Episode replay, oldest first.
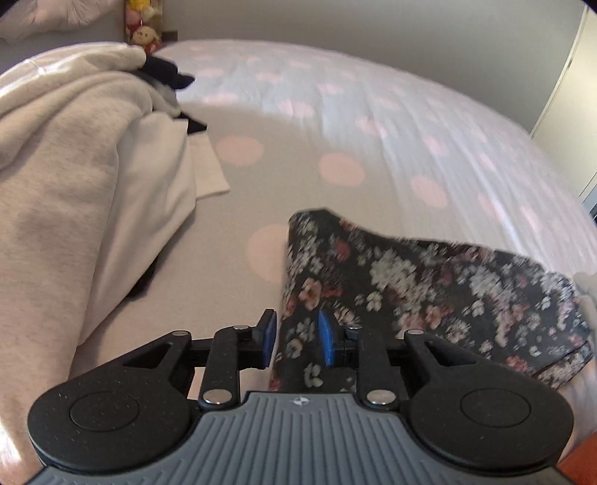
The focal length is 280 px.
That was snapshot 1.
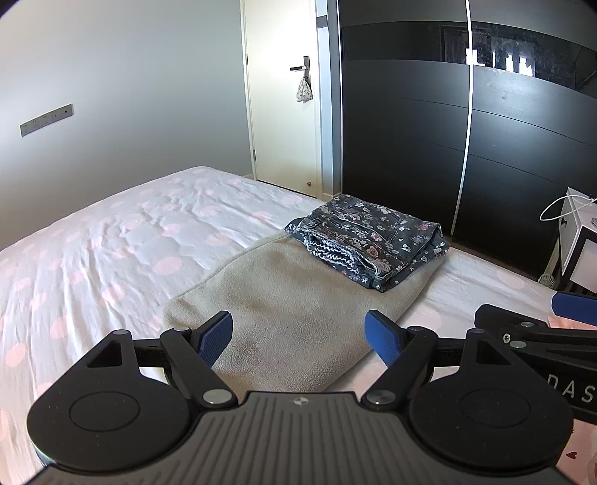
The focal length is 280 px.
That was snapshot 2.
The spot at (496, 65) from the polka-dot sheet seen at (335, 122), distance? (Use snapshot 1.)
191.1 cm.
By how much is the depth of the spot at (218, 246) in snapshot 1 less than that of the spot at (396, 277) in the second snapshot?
10.7 cm.
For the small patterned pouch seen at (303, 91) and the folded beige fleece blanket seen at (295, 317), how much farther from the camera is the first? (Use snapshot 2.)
136.4 cm.
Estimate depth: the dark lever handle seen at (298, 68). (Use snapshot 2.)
162.9 cm.
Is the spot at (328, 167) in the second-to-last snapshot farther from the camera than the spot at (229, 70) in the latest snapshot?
Nope.
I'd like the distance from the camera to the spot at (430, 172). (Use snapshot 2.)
138.8 cm.
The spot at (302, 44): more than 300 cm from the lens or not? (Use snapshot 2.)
Nope.
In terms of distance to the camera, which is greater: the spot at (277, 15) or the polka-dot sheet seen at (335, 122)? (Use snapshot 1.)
The spot at (277, 15).
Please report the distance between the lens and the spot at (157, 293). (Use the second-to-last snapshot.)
22.9 cm.
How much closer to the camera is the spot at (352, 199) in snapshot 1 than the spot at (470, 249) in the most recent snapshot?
101.4 cm.
